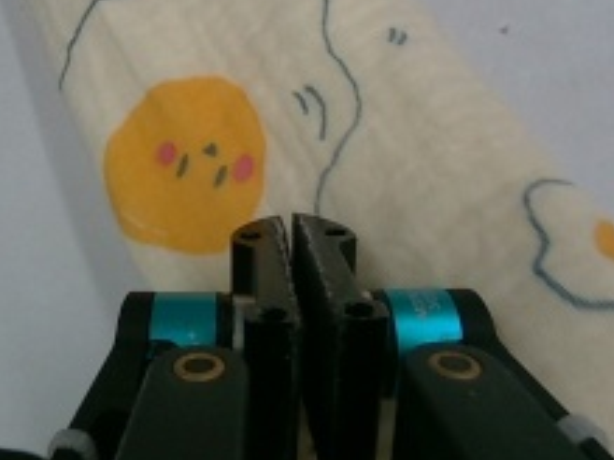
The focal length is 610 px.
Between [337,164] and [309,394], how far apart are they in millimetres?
54

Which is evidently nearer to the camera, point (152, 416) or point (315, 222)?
point (152, 416)

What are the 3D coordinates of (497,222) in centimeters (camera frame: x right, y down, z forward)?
(3.3, -0.1, 11.2)

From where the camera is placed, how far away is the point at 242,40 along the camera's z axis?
0.140 metres

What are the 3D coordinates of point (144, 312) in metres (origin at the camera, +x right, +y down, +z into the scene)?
(-0.023, 0.012, 0.083)

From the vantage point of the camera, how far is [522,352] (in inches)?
3.62

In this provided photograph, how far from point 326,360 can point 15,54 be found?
13.3 centimetres

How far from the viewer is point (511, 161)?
12.0 centimetres

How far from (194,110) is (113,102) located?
22 millimetres

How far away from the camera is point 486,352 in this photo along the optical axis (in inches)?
3.22

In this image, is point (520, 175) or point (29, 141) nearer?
point (520, 175)

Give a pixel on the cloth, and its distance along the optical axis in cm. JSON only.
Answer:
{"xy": [416, 133], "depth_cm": 12.4}

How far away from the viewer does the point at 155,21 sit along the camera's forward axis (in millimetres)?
146

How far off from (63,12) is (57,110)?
27 mm

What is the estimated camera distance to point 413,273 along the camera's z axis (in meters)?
0.099

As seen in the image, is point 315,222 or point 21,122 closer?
point 315,222

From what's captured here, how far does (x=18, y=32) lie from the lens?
6.44 inches

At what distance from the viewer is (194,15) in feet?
0.475
